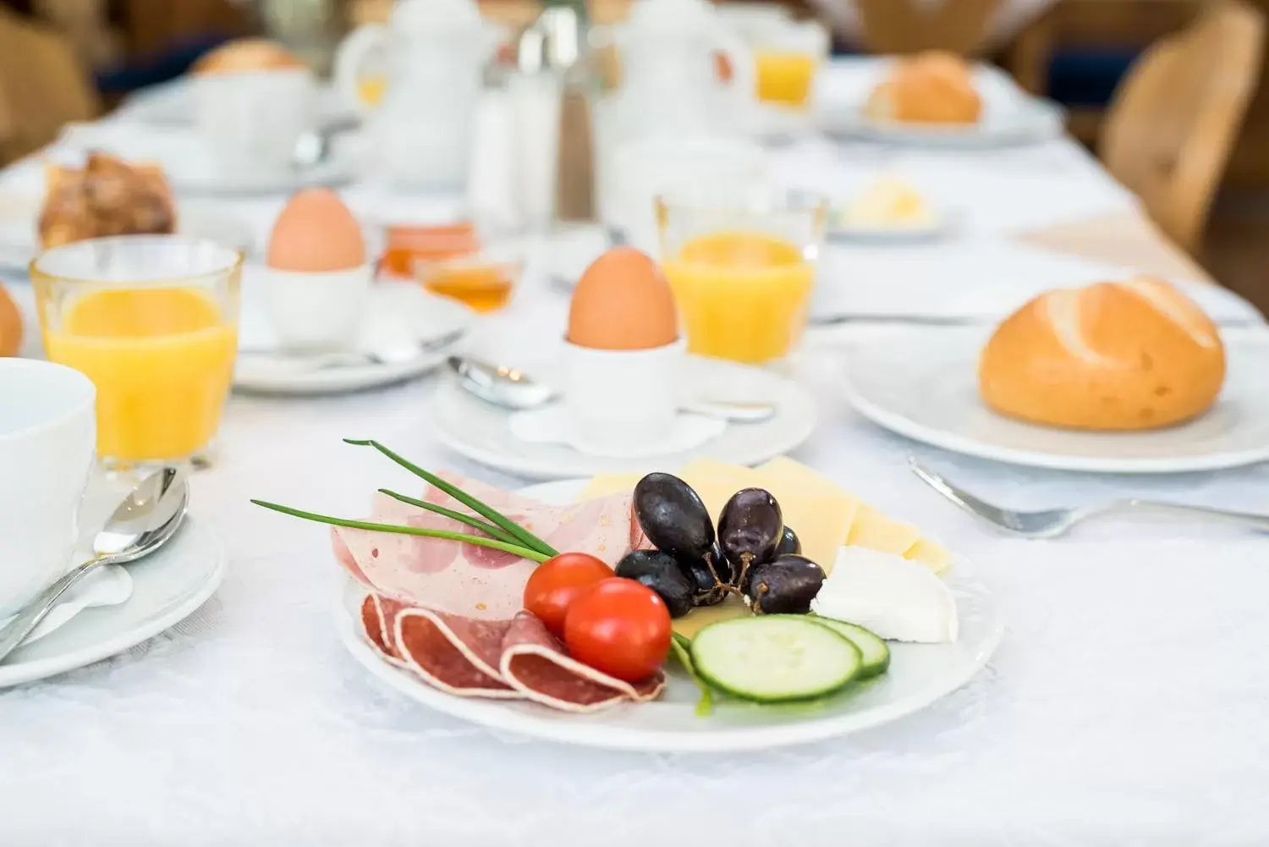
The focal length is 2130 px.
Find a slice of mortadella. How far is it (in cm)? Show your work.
Position in the image: (476, 563)
Endpoints: (344, 565), (639, 527)
Size in pixels = sqrt((639 - 344)**2 + (565 - 527)**2) = 297 px
Real size ~ 9.0 cm
Depth = focal length * real size / size in pixels = 2130 * 9.0 / 297 = 64.5 cm
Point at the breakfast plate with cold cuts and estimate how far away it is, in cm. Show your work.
Position in the image: (656, 605)
Endpoints: (260, 503), (1002, 630)
Size in pixels = sqrt((1002 - 260)**2 + (630 - 503)**2) = 753 px
Real size ~ 21.6 cm
Depth = focal length * real size / size in pixels = 2130 * 21.6 / 753 = 61.1 cm
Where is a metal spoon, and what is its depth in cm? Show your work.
Position in the image: (542, 393)
Endpoints: (451, 368), (771, 416)
Size in pixels = sqrt((771 - 451)**2 + (416 - 368)**2) = 324 px
Real size ~ 12.9 cm
Depth = focal length * real size / size in pixels = 2130 * 12.9 / 324 = 84.8 cm
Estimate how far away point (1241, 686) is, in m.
0.629
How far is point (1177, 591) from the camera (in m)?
0.693
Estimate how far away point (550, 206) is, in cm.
125.1
